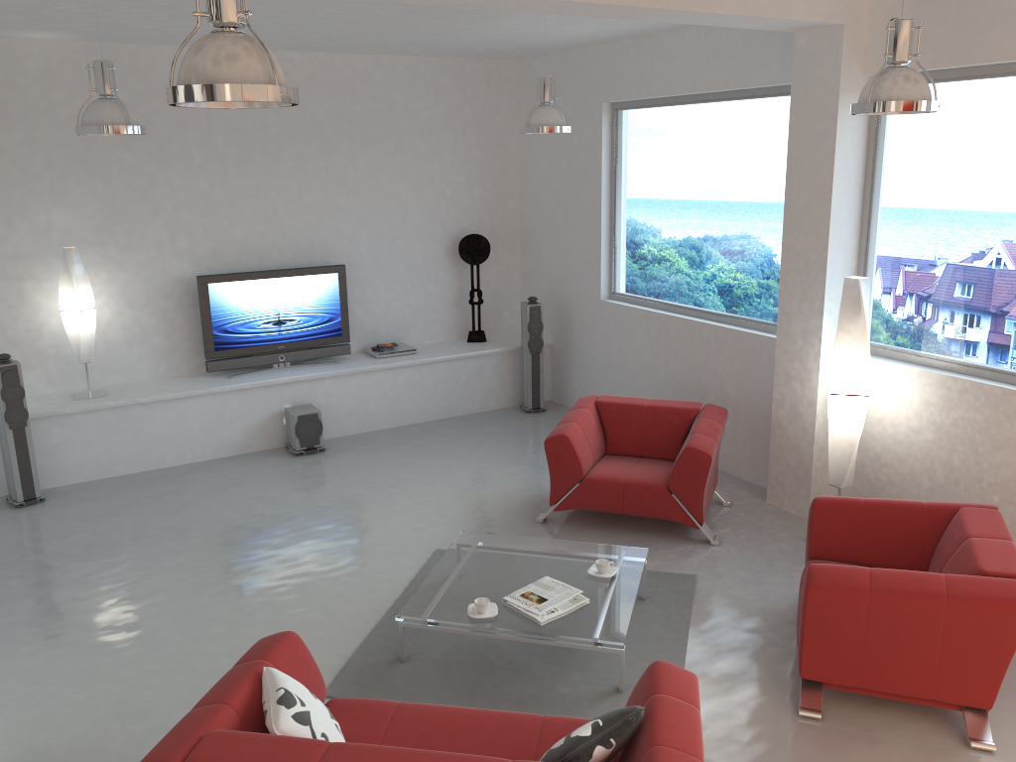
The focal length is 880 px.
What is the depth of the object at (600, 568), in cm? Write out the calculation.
Edges: (587, 570), (617, 570)
Real span ≈ 16.8 cm
Span in pixels = 617 − 587 = 30 px
Distance = focal length × real span ÷ span in pixels = 880 × 16.8 ÷ 30 = 492.8 cm
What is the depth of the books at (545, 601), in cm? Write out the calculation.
Edges: (502, 598), (589, 603)
Real span ≈ 45.0 cm
Span in pixels = √((589 − 502)² + (603 − 598)²) = 87 px
Distance = focal length × real span ÷ span in pixels = 880 × 45.0 ÷ 87 = 455.2 cm
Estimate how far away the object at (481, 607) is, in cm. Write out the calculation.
Edges: (467, 608), (498, 608)
Real span ≈ 15.8 cm
Span in pixels = 498 − 467 = 31 px
Distance = focal length × real span ÷ span in pixels = 880 × 15.8 ÷ 31 = 448.5 cm
